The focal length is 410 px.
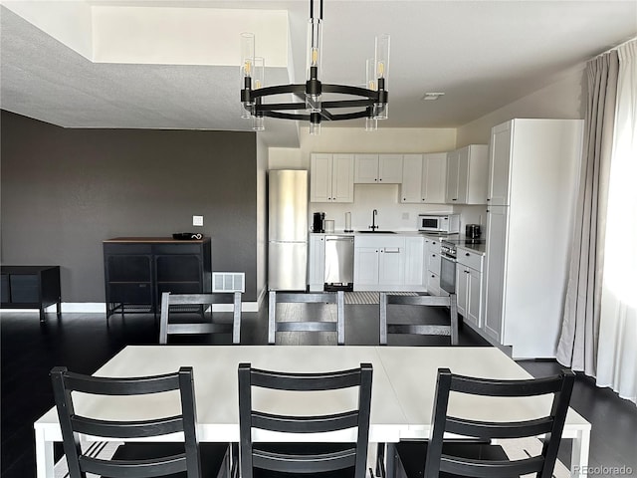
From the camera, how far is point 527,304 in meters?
3.90

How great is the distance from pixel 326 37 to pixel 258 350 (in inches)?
88.2

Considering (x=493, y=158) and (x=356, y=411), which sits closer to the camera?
(x=356, y=411)

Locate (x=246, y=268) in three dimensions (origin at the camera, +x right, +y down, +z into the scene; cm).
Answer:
(-99, 40, 566)

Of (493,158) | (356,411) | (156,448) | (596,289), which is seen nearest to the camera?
(356,411)

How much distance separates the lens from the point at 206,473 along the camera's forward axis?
1570 mm

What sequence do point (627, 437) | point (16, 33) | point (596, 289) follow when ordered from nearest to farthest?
point (16, 33)
point (627, 437)
point (596, 289)

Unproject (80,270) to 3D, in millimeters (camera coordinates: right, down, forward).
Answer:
(-3182, 419, 5512)

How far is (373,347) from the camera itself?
221 cm

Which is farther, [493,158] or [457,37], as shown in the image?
[493,158]

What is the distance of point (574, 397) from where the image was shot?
3141mm

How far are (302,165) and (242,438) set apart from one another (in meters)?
6.14

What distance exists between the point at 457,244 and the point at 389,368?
3814 millimetres

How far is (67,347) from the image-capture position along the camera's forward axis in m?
4.24

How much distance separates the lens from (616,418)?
2857 millimetres

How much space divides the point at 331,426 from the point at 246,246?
14.8 ft

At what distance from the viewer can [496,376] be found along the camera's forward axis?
1.83 meters

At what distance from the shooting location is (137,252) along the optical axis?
201 inches

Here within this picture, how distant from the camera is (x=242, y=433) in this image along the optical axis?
1.30 m

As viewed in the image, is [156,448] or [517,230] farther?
[517,230]

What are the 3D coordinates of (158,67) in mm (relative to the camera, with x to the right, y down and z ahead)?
(-1050, -1129, 2715)

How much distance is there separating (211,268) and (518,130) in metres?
4.02

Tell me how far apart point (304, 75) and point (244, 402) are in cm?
328
